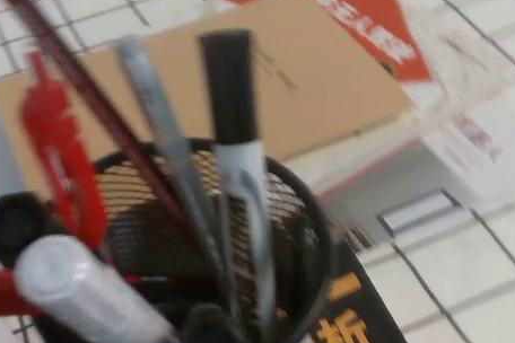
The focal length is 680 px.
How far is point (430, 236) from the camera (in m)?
0.337
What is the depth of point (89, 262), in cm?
13.0
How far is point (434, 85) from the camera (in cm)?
37.6
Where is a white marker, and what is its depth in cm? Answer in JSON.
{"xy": [61, 278], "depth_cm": 12.5}
